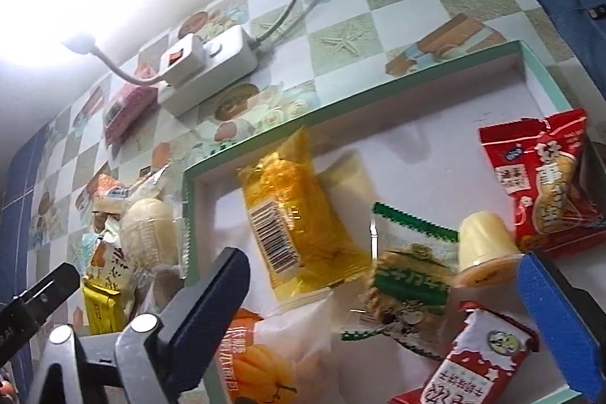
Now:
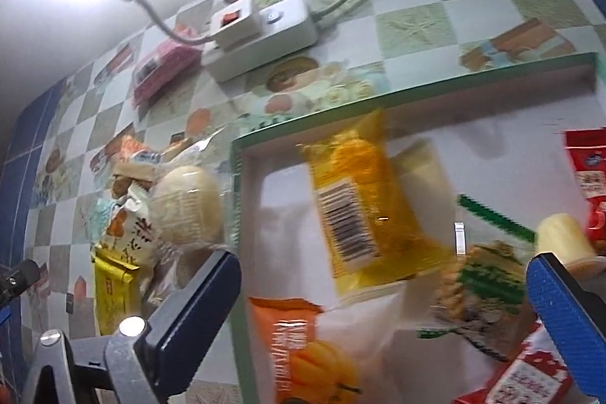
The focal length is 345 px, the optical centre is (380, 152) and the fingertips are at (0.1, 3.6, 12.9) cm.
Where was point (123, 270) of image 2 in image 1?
[107, 296]
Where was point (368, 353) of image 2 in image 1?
[300, 355]
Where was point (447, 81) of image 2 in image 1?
[368, 91]
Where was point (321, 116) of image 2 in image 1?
[253, 141]
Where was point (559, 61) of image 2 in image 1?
[483, 55]
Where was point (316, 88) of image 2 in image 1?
[256, 113]
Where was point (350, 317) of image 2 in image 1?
[283, 323]
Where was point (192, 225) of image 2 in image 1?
[152, 250]
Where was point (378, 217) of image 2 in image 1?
[297, 230]
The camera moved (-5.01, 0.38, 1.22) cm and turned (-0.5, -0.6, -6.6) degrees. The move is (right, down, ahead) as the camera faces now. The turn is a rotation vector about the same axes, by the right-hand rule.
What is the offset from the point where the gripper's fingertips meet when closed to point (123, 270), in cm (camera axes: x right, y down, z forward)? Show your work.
Match in image 1: (107, 296)
Lens distortion: too large to triangulate
Depth: about 21.0 cm
Right of the camera: about -20.9 cm
Down from the camera: about 9.5 cm
From the fingertips = (right, down, depth) - fingertips = (-20.9, 9.5, 21.0) - (0.1, 3.6, 12.9) = (-21.0, 5.9, 8.1) cm
Between the fingers? no
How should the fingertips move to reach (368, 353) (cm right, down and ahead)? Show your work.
Match in image 1: (300, 355)
Lens distortion: too large to triangulate
Depth: about 15.5 cm
Right of the camera: about -0.6 cm
Down from the camera: about 10.3 cm
From the fingertips = (right, down, depth) - fingertips = (-0.6, 10.3, 15.5) - (0.1, 3.6, 12.9) = (-0.7, 6.7, 2.6) cm
Between the fingers? no
